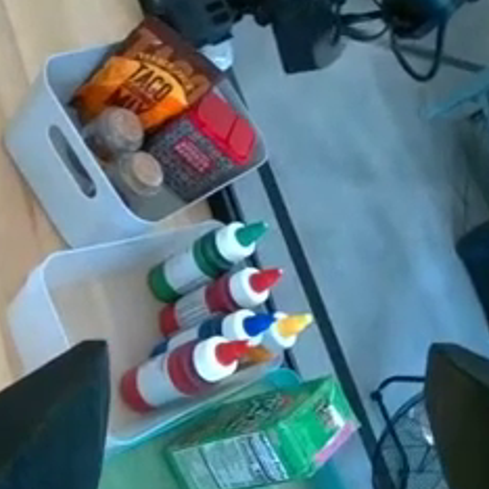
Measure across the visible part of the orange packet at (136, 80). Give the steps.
True span ≈ 6.7 cm
Edge pixels: (111, 56), (172, 116)
Span in the image = √((172 - 111)² + (116 - 56)²) = 86 px
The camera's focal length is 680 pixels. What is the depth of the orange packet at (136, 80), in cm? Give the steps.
Distance = focal length · true span / span in the image = 680 · 6.7 / 86 = 53.0 cm
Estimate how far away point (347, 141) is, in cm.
262.8
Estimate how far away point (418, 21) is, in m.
0.479
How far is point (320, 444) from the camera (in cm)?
43.0
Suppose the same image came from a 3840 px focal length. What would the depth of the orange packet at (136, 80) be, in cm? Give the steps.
Distance = focal length · true span / span in the image = 3840 · 6.7 / 86 = 299.2 cm
